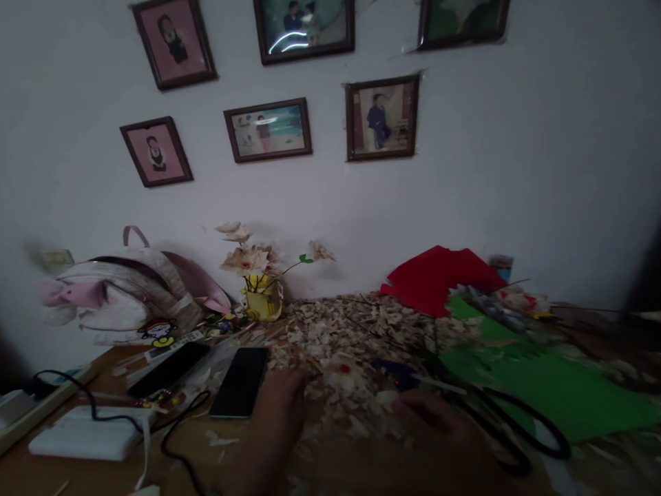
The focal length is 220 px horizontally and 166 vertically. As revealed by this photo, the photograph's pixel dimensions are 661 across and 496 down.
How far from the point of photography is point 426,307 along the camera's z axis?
60.0cm

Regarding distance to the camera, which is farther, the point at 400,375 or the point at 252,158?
the point at 252,158

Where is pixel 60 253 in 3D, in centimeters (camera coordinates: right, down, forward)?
(-94.7, 2.5, 61.5)

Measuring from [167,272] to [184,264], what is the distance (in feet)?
0.43

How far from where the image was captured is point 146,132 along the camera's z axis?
0.49m

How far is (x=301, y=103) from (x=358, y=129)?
157 mm

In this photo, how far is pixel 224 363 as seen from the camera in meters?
0.43

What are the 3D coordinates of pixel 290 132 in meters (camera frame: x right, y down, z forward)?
(-0.099, -0.370, 0.505)

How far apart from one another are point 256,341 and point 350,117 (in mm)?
736

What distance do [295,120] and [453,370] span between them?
2.485ft

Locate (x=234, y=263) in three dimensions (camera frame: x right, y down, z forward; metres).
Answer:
(-0.169, 0.037, 0.357)

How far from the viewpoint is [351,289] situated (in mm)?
687

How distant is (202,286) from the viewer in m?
0.64

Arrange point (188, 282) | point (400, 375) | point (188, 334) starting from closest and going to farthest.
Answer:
point (400, 375)
point (188, 334)
point (188, 282)

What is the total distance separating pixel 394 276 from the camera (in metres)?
0.64

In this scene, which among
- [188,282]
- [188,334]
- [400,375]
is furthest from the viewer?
[188,282]

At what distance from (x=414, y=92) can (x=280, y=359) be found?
81.1 centimetres

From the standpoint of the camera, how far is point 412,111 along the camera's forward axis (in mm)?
508

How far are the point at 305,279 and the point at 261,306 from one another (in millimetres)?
173

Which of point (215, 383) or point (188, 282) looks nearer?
point (215, 383)

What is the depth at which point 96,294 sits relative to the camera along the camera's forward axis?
0.35 metres

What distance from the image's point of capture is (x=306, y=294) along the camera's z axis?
682 millimetres
